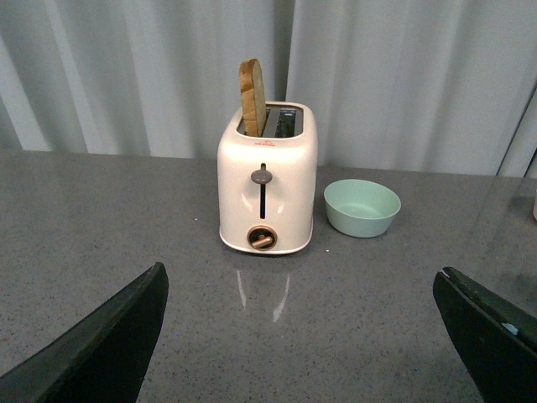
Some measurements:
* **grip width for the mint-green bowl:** 11 centimetres.
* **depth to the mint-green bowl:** 58 centimetres.
